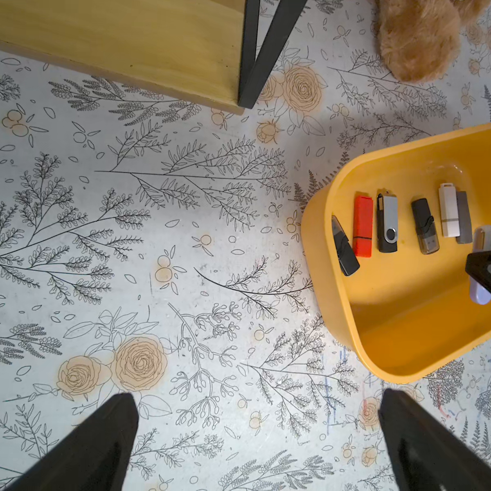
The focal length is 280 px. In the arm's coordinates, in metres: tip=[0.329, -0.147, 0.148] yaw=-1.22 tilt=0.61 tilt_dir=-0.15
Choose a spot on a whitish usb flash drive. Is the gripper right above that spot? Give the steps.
Whitish usb flash drive: at (486, 237)
Where the gripper would land: (198, 322)
Offset right in the picture ≈ 0.227 m
Offset up in the picture ≈ 0.064 m
Picture right, in the arm's axes = (cos(yaw), sin(yaw)) = (cos(-1.22), sin(-1.22)) = (0.344, -0.939)
Picture up, in the arm's axes = (-sin(yaw), cos(yaw)) = (0.939, 0.344)
Move = offset right × picture right + offset up × picture up = 0.227 × (0.344, -0.939) + 0.064 × (0.939, 0.344) = (0.138, -0.191) m
New position = tip + move = (0.329, -0.147) + (0.138, -0.191) = (0.467, -0.338) m
Length of the move = √(0.138² + (-0.191)²) = 0.236 m
Lined up (within 0.02 m)? 0.236 ≥ 0.02, so no
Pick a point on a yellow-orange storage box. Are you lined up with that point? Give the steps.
Yellow-orange storage box: at (408, 373)
Where the gripper would land: (198, 322)
Offset right in the picture ≈ 0.148 m
Offset up in the picture ≈ -0.033 m
Picture right, in the arm's axes = (cos(yaw), sin(yaw)) = (cos(-1.22), sin(-1.22)) = (0.344, -0.939)
Picture up, in the arm's axes = (-sin(yaw), cos(yaw)) = (0.939, 0.344)
Move = offset right × picture right + offset up × picture up = 0.148 × (0.344, -0.939) + (-0.033) × (0.939, 0.344) = (0.020, -0.150) m
New position = tip + move = (0.329, -0.147) + (0.020, -0.150) = (0.349, -0.297) m
Length of the move = √(0.020² + (-0.150)²) = 0.151 m
Lined up (within 0.02 m)? 0.151 ≥ 0.02, so no
